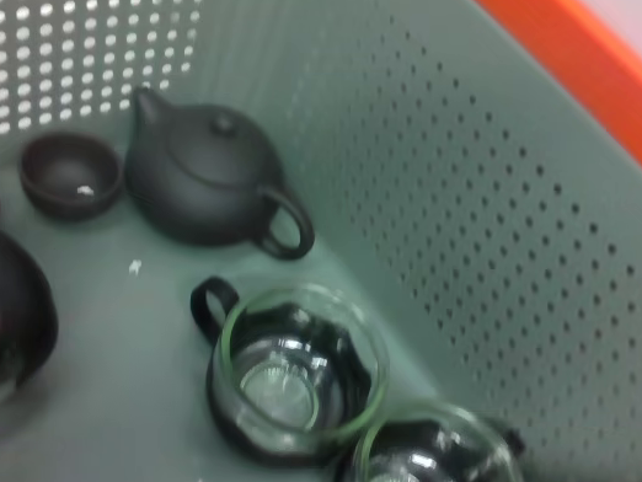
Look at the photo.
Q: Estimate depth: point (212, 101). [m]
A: It's 0.393 meters away.
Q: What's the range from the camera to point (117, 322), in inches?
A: Approximately 13.6 inches.
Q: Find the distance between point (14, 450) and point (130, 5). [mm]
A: roughly 196 millimeters
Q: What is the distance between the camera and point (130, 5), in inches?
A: 13.2 inches.
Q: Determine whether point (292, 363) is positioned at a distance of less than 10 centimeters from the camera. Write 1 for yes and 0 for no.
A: 0
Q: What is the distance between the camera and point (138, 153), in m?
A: It's roughly 0.361 meters from the lens.
